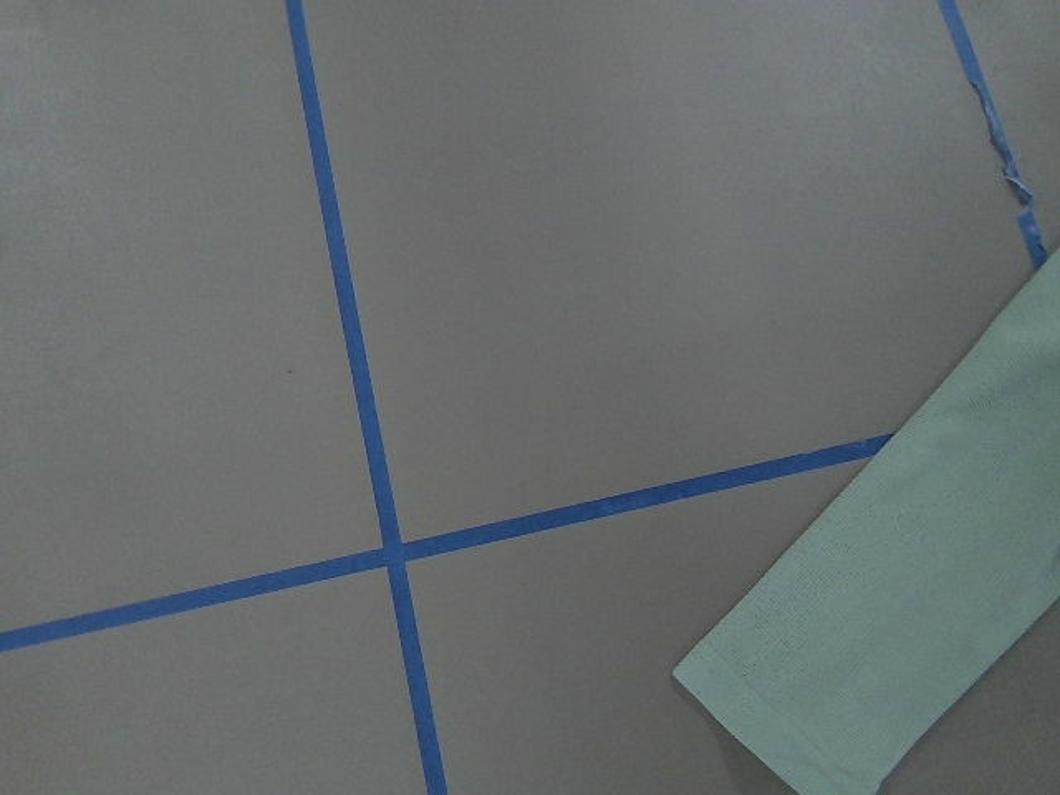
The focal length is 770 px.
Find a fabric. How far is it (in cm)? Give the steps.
Pixel: (929, 567)
Edges: (866, 468), (1032, 620)
Apparent size = sqrt((1032 - 866)^2 + (620 - 468)^2) = 225 px
Actual size: about 12.4 cm
Distance = focal length * actual size / apparent size = 770 * 12.4 / 225 = 42.4 cm
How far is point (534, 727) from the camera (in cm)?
41.1
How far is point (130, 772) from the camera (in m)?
0.40
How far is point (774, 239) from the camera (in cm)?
46.8
